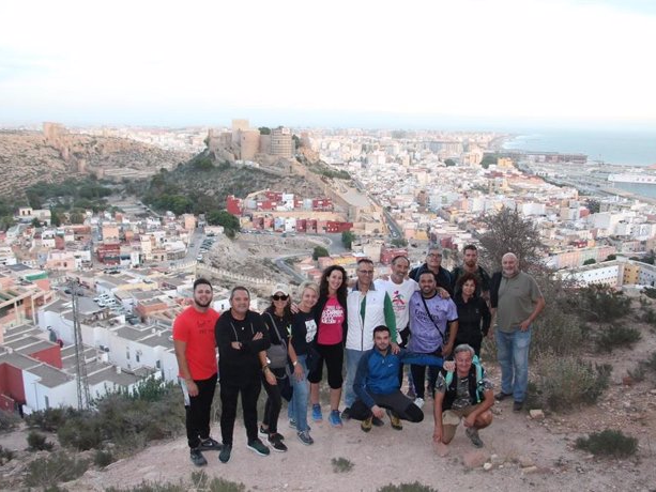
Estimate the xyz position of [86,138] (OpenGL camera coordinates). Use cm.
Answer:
(-2783, 1238, -6637)

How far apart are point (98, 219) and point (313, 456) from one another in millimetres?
31768

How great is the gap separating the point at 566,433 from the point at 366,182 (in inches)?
2684

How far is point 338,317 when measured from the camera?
3.49m

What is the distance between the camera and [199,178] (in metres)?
45.2

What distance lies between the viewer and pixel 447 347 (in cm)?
368

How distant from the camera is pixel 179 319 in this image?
10.2ft

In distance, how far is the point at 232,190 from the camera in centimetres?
4289

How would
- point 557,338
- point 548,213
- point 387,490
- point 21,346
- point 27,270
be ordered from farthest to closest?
point 548,213, point 27,270, point 21,346, point 557,338, point 387,490

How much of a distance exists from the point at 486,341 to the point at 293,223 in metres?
32.6

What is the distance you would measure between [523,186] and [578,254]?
3585 cm

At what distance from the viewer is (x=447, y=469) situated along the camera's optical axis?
3214 millimetres

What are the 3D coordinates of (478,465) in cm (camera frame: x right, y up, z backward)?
(85, -123, -322)

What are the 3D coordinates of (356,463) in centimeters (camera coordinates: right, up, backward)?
(17, -125, -331)

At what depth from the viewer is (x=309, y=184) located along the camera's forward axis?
43666 mm

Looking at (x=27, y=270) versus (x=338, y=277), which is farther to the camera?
(x=27, y=270)

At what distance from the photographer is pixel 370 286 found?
11.7ft

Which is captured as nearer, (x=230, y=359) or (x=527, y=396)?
(x=230, y=359)

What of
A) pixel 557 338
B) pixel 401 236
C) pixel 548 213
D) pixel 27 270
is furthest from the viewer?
pixel 548 213

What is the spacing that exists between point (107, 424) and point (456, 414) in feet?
9.87

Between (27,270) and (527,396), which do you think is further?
(27,270)

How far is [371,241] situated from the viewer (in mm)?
34546

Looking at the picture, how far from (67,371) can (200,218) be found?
25322 mm
